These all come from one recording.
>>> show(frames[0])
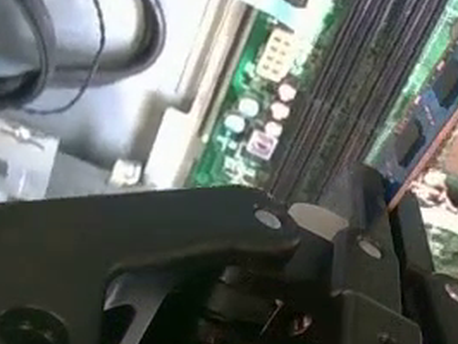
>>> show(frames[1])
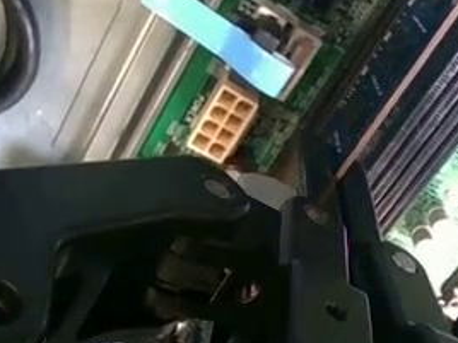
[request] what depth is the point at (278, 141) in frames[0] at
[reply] About 11.9 inches from the camera.
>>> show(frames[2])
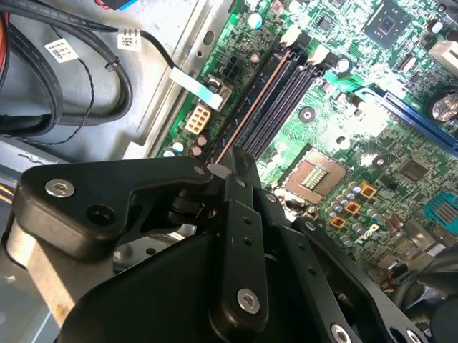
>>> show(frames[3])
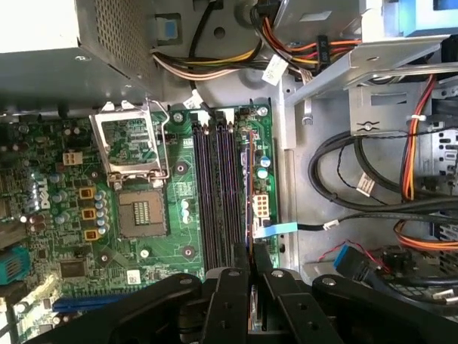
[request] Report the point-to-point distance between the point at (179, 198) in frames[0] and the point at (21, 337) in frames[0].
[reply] Around 1.5 inches.
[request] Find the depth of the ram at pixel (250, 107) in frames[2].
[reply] About 6.6 inches.
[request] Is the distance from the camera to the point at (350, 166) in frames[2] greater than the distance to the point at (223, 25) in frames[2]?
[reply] Yes.
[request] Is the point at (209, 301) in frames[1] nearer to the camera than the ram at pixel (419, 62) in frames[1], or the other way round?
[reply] The point at (209, 301) in frames[1], I think.
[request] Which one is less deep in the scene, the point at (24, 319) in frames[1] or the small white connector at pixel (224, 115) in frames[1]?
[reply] The point at (24, 319) in frames[1] sits closer.
